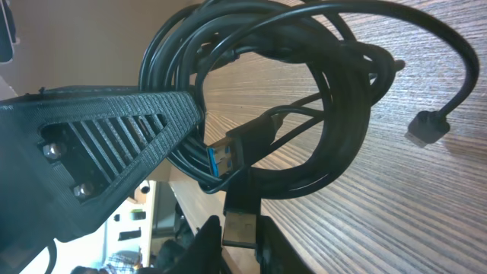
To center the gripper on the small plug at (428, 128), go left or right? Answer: right
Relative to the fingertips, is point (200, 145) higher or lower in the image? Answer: higher
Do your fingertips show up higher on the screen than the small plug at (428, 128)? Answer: no
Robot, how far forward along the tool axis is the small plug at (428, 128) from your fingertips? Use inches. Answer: 2.6
